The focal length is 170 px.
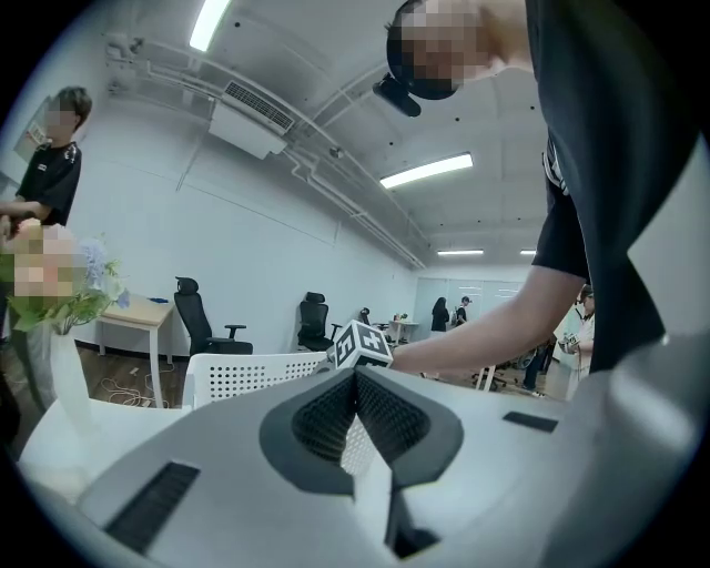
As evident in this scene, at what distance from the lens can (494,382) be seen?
2.246m

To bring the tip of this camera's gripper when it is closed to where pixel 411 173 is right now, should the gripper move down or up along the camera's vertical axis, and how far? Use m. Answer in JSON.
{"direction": "up", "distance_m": 1.490}

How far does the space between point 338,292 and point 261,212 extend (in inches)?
80.39

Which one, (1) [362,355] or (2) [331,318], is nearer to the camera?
(1) [362,355]

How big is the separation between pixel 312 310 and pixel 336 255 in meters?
1.204

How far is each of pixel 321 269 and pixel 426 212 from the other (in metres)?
3.202

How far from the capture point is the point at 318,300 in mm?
2949

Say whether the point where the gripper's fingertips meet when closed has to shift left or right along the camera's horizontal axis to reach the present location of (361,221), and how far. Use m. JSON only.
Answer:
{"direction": "right", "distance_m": 0.143}

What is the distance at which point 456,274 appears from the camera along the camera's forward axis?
199.42 inches

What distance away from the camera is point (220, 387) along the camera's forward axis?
0.278 metres

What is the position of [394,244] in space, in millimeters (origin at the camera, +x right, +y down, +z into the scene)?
(1051, -1019, 4213)

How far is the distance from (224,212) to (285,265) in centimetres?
119.2

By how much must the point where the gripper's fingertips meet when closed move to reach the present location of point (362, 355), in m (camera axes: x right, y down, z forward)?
(0.003, 0.039, 0.095)

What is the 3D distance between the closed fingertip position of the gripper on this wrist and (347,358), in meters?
0.111

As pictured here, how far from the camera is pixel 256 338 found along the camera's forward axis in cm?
226.4

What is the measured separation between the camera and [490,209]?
10.489 ft

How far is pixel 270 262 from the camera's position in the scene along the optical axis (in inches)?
93.83

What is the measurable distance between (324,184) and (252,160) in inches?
47.54

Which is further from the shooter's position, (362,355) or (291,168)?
(291,168)

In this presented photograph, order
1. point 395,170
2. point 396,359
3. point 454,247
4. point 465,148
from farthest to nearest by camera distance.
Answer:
point 454,247, point 395,170, point 465,148, point 396,359

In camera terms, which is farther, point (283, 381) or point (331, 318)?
point (331, 318)

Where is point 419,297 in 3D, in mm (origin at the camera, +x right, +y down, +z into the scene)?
(2331, 499, 5666)

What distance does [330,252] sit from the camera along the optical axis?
10.527 ft

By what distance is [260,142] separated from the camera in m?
1.591

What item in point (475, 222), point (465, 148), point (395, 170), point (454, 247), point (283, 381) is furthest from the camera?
point (454, 247)

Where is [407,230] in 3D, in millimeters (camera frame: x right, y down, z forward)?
(1588, -1586, 4686)

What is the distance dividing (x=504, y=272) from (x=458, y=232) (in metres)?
1.967
